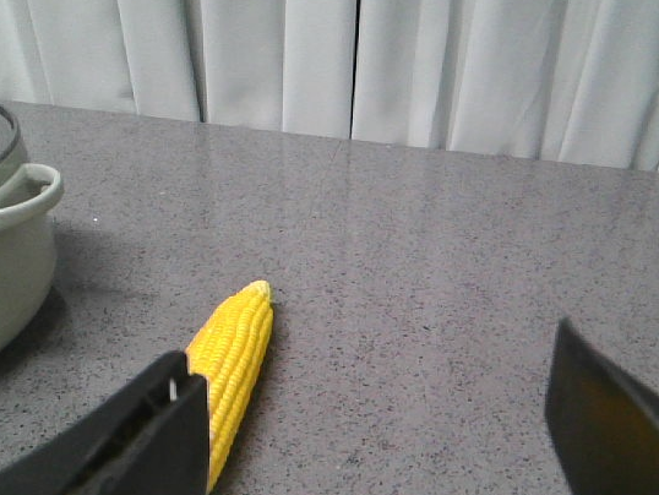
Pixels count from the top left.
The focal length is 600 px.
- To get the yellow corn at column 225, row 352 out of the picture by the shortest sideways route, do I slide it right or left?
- Left.
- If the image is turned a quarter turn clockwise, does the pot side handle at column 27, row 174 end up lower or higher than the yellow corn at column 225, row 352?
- Higher.
